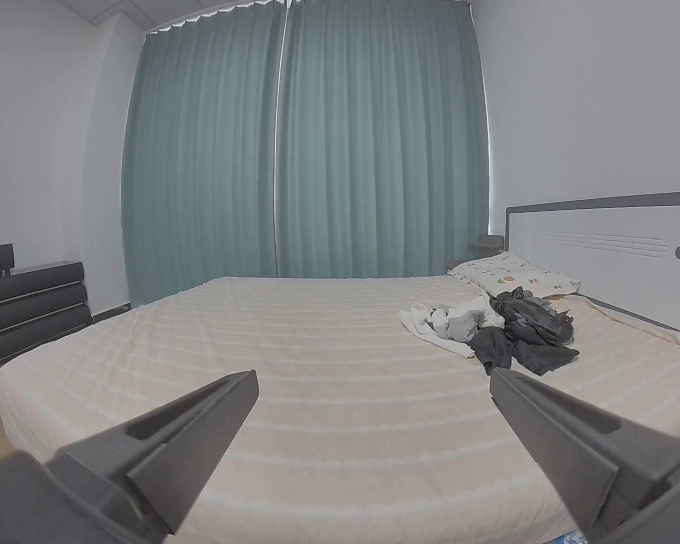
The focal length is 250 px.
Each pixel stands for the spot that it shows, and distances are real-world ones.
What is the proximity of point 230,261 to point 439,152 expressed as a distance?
1.90 metres

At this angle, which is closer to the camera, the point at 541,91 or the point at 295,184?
the point at 541,91

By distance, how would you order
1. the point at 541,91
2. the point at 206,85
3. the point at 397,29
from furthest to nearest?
the point at 206,85
the point at 397,29
the point at 541,91

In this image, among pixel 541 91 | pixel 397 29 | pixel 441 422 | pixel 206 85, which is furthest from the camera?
pixel 206 85

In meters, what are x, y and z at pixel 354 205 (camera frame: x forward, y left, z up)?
(1.883, -0.106, 0.500)

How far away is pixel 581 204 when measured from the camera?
0.80 meters

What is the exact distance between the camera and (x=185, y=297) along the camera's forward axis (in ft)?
4.07

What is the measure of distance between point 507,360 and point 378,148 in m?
1.72

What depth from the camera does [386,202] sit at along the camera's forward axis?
1.86 meters

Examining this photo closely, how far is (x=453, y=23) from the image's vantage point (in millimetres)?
1484

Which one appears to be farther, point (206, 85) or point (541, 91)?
point (206, 85)

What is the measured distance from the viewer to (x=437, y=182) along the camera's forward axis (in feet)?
5.91

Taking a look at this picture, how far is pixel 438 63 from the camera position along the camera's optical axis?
1591 millimetres

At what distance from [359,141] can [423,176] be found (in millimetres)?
568

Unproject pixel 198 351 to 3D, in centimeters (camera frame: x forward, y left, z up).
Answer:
(67.7, 40.6, -23.1)

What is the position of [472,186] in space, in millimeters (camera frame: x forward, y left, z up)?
(1787, -1049, 675)

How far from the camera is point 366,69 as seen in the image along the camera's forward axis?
1.66 meters

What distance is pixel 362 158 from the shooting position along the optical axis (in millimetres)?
1808

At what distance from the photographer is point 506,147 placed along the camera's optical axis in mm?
1429

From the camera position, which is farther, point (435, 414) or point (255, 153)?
point (255, 153)

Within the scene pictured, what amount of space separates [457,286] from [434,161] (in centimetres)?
106.7

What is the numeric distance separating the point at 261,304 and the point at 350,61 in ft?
6.41

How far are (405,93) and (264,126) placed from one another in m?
1.15
